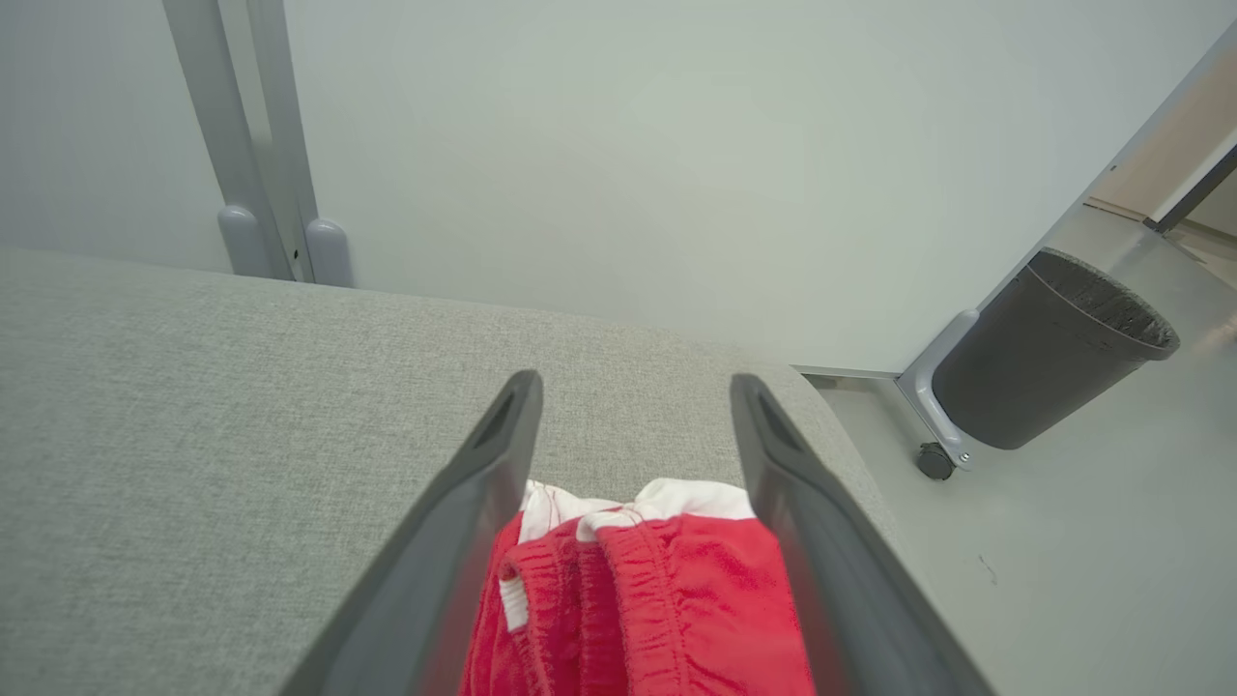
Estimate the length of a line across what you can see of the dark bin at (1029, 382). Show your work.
True size ≈ 37.3 cm
Opposite edges: (976, 438), (1121, 286)
Size in the image = √((1121 − 976)² + (438 − 286)²) = 210 px
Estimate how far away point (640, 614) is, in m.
0.141
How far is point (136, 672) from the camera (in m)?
0.133
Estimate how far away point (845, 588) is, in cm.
6.2
